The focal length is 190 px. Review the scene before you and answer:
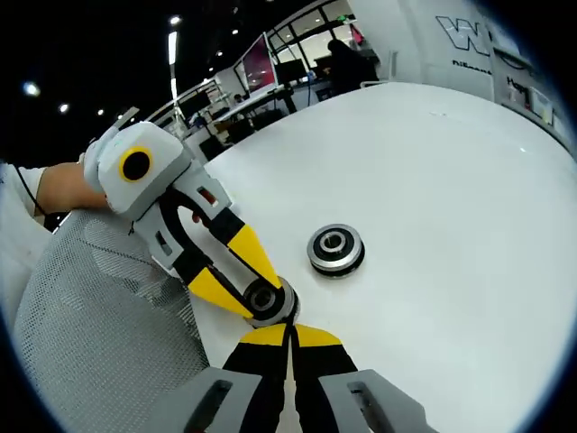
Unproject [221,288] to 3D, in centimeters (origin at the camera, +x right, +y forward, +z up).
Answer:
(-4.7, 12.0, -3.9)

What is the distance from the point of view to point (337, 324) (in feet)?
0.38

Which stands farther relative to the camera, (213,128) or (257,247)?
(213,128)

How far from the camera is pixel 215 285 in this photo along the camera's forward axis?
120mm

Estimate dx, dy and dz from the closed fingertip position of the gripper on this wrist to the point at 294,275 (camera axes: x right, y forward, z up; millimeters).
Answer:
(-1, 32, 24)

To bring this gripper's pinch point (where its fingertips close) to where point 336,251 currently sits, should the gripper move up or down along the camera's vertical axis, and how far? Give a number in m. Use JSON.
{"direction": "up", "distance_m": 0.047}

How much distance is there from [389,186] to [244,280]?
0.592ft

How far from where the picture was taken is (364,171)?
0.22 m

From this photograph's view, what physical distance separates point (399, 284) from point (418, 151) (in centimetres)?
21.0

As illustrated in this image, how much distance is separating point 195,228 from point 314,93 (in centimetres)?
198.0

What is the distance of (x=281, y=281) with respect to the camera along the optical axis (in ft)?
0.45

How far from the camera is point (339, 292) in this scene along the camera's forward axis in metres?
0.13

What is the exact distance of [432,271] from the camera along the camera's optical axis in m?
0.11

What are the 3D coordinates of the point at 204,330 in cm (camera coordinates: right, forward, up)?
(-8.0, 14.6, -9.3)

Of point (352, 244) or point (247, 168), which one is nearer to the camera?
point (352, 244)

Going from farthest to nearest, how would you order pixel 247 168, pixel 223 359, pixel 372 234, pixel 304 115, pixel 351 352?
pixel 304 115 > pixel 247 168 > pixel 372 234 > pixel 223 359 > pixel 351 352

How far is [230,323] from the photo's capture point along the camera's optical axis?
0.14 m

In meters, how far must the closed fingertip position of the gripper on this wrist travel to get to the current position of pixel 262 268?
0.04

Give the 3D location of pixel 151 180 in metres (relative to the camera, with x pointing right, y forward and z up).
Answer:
(-0.106, 0.114, 0.038)

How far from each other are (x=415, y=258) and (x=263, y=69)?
76.4 cm

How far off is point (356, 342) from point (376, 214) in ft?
0.38

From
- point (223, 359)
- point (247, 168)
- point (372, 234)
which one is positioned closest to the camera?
point (223, 359)

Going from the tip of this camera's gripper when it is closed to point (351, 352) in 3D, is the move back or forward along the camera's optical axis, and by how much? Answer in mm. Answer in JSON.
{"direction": "back", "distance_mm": 25}

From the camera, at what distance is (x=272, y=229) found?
0.21 metres

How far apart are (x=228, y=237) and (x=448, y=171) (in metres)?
0.25

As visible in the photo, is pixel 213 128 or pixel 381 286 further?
pixel 213 128

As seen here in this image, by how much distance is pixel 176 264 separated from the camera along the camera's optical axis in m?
0.12
